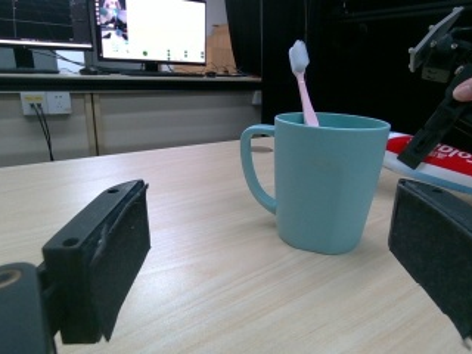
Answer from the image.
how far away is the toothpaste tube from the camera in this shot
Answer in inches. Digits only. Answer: 12.6
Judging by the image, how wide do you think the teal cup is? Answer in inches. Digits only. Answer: 4.4
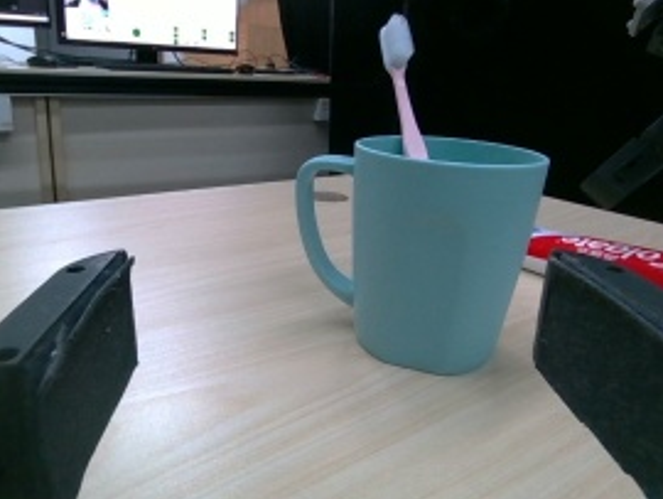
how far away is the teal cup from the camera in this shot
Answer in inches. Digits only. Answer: 8.6
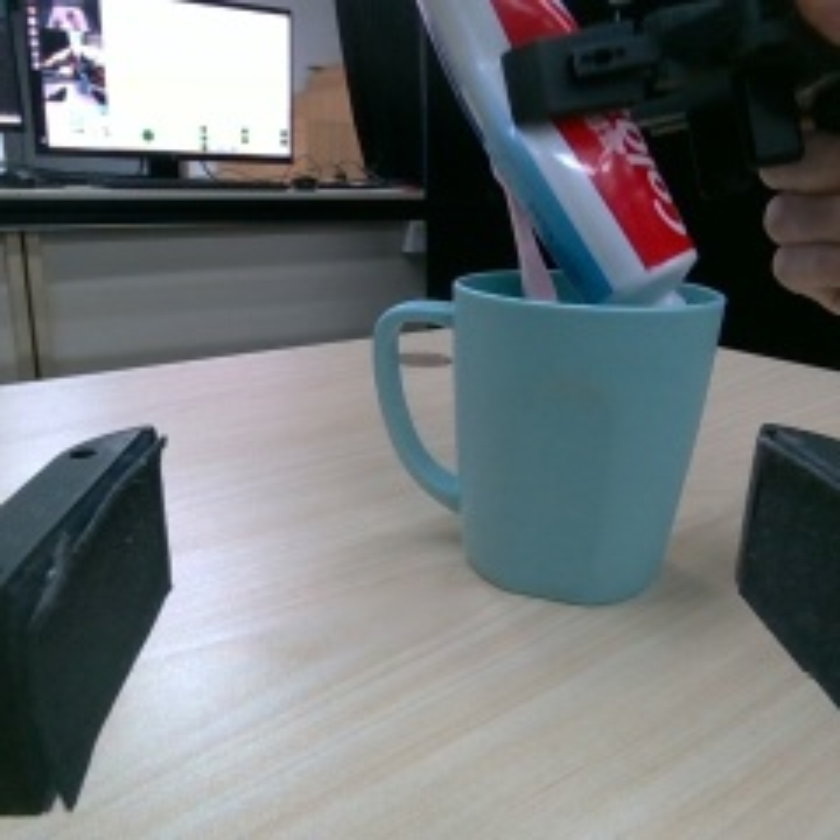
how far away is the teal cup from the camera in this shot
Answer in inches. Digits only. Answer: 8.7
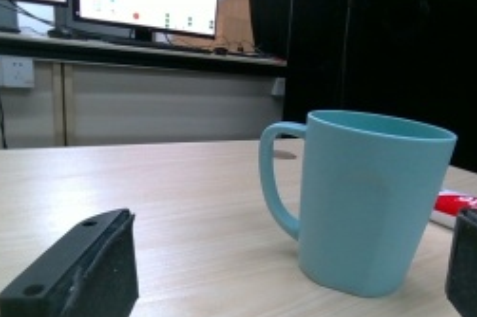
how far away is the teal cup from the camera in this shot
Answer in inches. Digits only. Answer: 8.4
